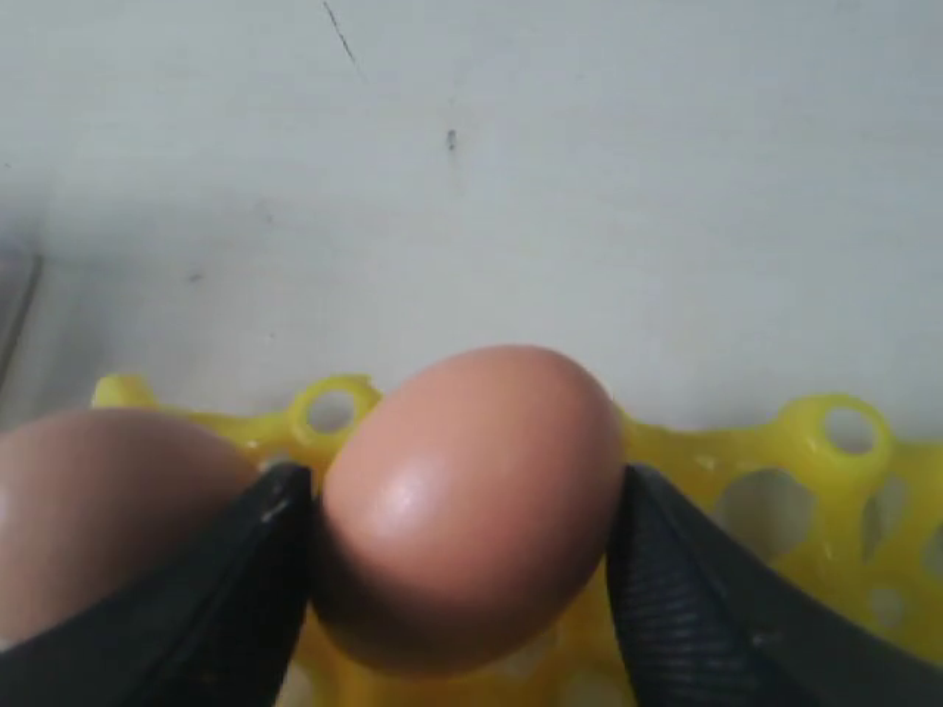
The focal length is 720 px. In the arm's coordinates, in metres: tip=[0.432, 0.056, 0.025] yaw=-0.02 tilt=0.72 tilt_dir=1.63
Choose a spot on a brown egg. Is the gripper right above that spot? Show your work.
Brown egg: at (469, 500)
Spot straight below the gripper: (466, 514)
Error right in the image: about 0.001 m
Error up in the image: about -0.001 m
Image right, in the arm's axes = (cos(yaw), sin(yaw)) = (cos(-0.02), sin(-0.02)) = (1.000, -0.020)
Image up, in the arm's axes = (-sin(yaw), cos(yaw)) = (0.020, 1.000)
Move = error right * image right + error up * image up = 0.001 * (1.000, -0.020) + (-0.001) * (0.020, 1.000) = (0.001, -0.001) m
New position = tip + move = (0.432, 0.056) + (0.001, -0.001) = (0.433, 0.055) m
Distance to move = sqrt(0.001^2 + (-0.001)^2) = 0.001 m
Lined up (within 0.02 m)? 0.001 < 0.02, so yes
